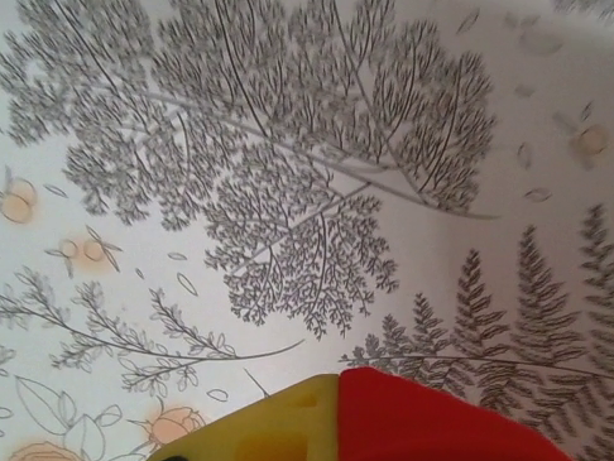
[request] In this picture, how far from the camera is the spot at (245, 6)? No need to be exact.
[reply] approximately 6 inches
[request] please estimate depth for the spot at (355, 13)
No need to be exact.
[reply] approximately 6 inches
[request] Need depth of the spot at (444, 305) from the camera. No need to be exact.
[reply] approximately 6 inches
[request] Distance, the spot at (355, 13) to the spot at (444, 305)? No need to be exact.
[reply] approximately 4 inches
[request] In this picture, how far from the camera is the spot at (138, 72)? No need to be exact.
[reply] approximately 6 inches
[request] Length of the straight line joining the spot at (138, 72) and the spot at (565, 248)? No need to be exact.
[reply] approximately 6 inches
